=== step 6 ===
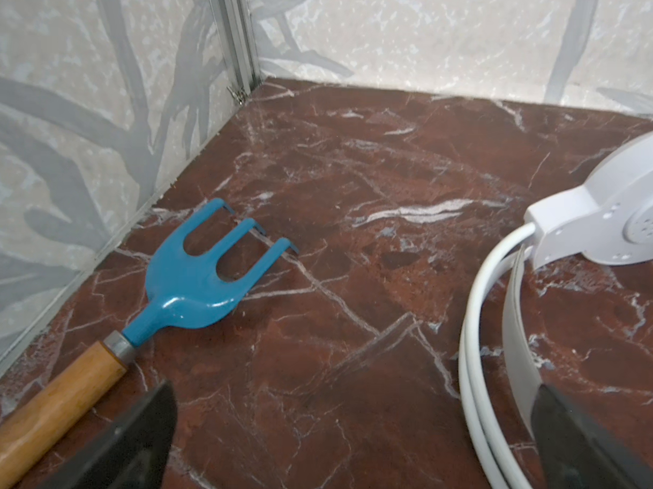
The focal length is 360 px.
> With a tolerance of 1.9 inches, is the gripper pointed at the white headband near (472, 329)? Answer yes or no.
No
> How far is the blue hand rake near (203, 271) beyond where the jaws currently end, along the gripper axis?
4.9 inches
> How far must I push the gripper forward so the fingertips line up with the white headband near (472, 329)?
2.5 inches
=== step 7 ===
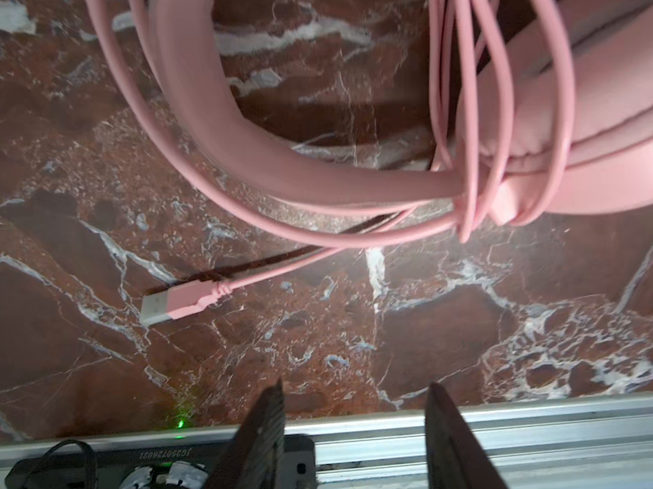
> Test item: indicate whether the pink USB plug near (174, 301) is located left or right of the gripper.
Left
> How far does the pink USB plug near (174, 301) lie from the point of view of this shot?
7.7 inches
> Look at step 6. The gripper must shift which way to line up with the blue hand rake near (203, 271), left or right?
Left
